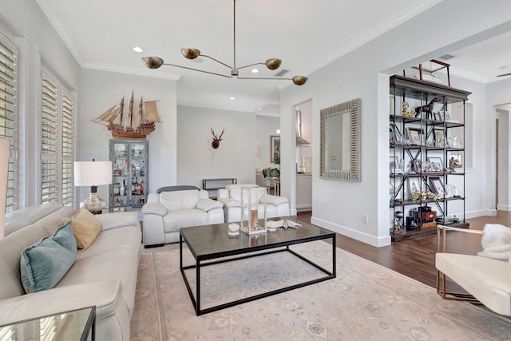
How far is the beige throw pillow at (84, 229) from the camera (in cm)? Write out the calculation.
Edges: (83, 208), (83, 250)
True size ≈ 36.8 cm
Apparent size = 250 - 208 = 42 px
Focal length ≈ 250 px
Distance from the camera = focal length × true size / apparent size = 250 × 36.8 / 42 = 219.0 cm
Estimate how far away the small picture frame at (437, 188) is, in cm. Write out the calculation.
Edges: (433, 176), (440, 197)
True size ≈ 39.2 cm
Apparent size = √((440 - 433)² + (197 - 176)²) = 22 px
Distance from the camera = focal length × true size / apparent size = 250 × 39.2 / 22 = 445.5 cm
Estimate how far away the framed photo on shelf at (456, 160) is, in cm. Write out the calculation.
Edges: (454, 151), (454, 169)
True size ≈ 34.4 cm
Apparent size = 169 - 151 = 18 px
Distance from the camera = focal length × true size / apparent size = 250 × 34.4 / 18 = 477.8 cm
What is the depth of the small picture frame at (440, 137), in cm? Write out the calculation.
Edges: (438, 128), (439, 147)
True size ≈ 32.3 cm
Apparent size = √((439 - 438)² + (147 - 128)²) = 19 px
Distance from the camera = focal length × true size / apparent size = 250 × 32.3 / 19 = 425.0 cm
